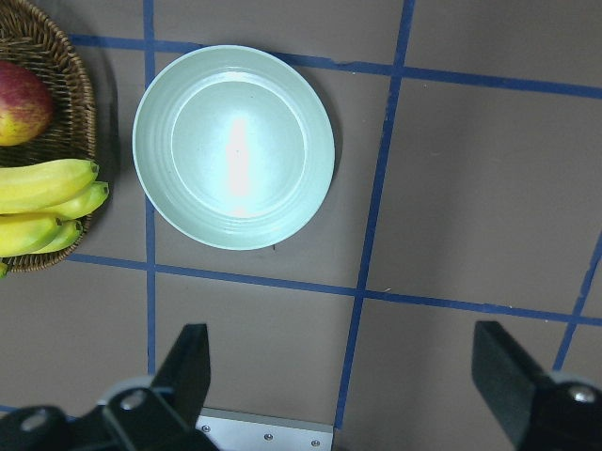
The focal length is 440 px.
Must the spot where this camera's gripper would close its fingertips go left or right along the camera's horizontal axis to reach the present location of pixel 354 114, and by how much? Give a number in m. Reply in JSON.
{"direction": "right", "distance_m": 0.033}

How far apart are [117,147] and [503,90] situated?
388 millimetres

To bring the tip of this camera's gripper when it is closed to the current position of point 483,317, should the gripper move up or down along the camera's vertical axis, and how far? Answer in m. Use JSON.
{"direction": "down", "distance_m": 0.066}

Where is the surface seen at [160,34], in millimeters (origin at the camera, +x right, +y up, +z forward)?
(-141, 181, 418)

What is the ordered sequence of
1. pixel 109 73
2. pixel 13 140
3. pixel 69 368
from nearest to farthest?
1. pixel 13 140
2. pixel 109 73
3. pixel 69 368

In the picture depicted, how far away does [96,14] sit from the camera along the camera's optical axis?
41.6 centimetres

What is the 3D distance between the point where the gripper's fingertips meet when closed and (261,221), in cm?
30.8

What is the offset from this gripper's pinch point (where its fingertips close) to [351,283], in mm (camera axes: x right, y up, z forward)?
(36, -27, 331)

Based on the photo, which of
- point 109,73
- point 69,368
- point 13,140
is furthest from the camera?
point 69,368

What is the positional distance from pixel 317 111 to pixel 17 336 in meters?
0.465

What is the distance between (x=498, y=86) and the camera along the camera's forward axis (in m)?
0.413

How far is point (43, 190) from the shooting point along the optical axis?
373mm

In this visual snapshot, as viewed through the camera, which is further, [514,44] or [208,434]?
[208,434]

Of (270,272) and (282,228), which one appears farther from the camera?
(270,272)

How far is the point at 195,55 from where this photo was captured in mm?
399

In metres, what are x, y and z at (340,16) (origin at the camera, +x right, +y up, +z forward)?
(0.030, 0.191, 0.403)

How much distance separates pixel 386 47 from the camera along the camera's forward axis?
40.8 cm

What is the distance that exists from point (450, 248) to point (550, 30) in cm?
22.4

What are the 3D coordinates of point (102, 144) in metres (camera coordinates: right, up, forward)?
(-0.214, 0.083, 0.456)

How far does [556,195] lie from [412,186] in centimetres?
14.4

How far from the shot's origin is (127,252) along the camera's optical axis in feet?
1.625

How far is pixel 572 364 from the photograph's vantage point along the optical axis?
505mm

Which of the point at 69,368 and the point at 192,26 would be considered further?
the point at 69,368

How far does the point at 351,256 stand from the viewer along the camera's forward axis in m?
0.479

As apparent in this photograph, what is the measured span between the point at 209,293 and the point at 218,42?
26.9 cm

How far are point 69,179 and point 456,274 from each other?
39.0 centimetres

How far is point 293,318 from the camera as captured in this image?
50.9 cm
